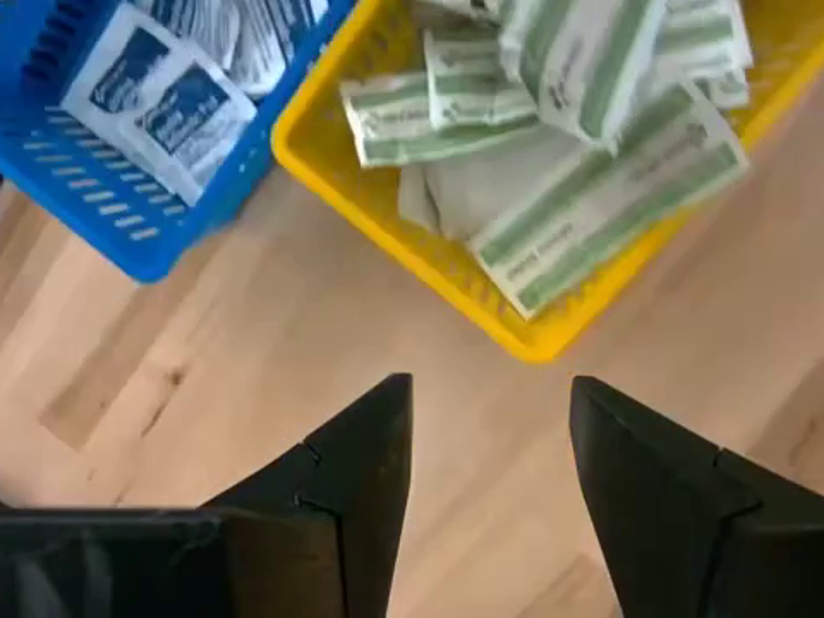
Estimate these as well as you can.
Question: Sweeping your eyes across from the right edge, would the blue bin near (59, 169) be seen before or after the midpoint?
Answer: after

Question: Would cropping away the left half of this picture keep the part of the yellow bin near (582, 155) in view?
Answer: yes

